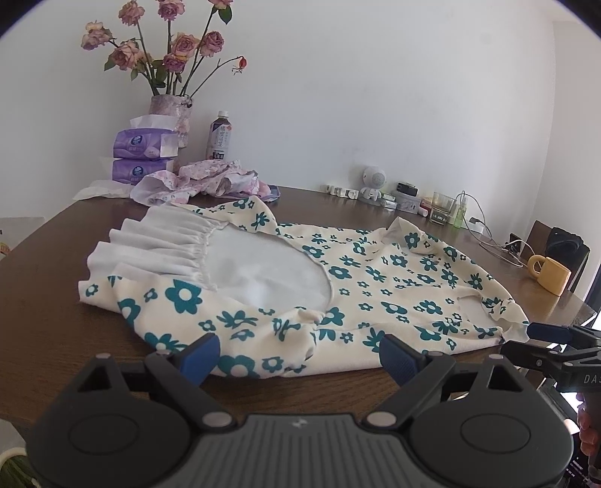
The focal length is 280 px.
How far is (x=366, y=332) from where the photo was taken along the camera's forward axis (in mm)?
240

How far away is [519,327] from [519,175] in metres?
1.434

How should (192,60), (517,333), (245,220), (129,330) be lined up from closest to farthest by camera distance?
(129,330), (517,333), (245,220), (192,60)

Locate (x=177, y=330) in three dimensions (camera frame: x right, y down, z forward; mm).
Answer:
(-86, 41, 180)

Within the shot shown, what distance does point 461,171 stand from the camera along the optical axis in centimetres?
103.2

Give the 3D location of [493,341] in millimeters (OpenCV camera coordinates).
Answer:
(220, 80, 253)

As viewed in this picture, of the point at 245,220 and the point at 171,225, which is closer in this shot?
the point at 171,225

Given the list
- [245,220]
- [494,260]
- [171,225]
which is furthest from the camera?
[494,260]

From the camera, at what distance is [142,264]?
242 mm

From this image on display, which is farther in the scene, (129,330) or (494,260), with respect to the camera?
(494,260)

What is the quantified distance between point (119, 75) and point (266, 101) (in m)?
0.495

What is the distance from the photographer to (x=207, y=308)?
0.678 feet

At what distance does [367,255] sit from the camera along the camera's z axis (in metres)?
0.425

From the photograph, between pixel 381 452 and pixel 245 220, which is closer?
pixel 381 452

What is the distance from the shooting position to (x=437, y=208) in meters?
0.885

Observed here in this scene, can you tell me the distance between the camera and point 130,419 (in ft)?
0.172

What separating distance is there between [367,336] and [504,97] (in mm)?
1489

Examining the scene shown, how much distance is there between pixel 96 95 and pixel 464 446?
103.3cm

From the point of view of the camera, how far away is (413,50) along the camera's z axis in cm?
73.7

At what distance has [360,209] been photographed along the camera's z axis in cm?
79.5

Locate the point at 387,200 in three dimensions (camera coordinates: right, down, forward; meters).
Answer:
(0.311, -0.252, 0.930)

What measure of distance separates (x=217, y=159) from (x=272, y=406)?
28.74 inches

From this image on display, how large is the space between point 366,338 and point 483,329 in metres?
0.155
